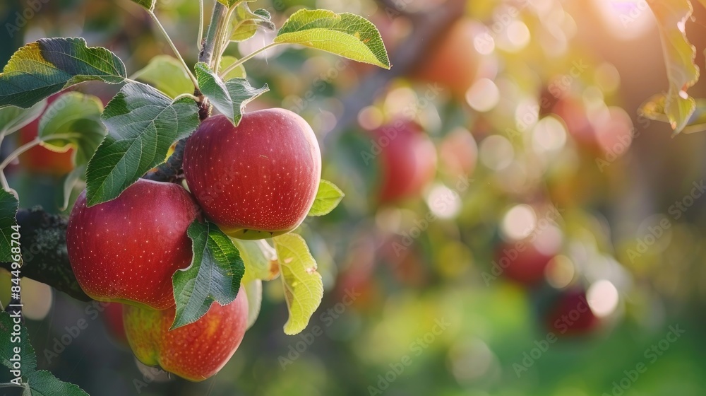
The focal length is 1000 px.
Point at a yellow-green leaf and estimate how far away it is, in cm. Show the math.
Pixel: (335, 35)
Opposite edges: (284, 23), (386, 50)
Apparent size = √((386 − 284)² + (50 − 23)²) = 106 px
Real size ≈ 6.2 cm
Depth = focal length × real size / apparent size = 1000 × 6.2 / 106 = 58.5 cm
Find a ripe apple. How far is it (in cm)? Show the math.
Pixel: (254, 172)
Opposite edges: (183, 171), (320, 172)
Apparent size = √((320 − 183)² + (172 − 171)²) = 137 px
Real size ≈ 8.0 cm
Depth = focal length × real size / apparent size = 1000 × 8.0 / 137 = 58.4 cm
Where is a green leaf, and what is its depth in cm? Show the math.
Pixel: (135, 138)
Opposite edges: (87, 201), (169, 98)
Apparent size = √((169 − 87)² + (201 − 98)²) = 132 px
Real size ≈ 7.0 cm
Depth = focal length × real size / apparent size = 1000 × 7.0 / 132 = 53.0 cm
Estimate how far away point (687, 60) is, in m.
0.66
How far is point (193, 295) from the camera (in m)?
0.55
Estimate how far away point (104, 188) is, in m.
0.53
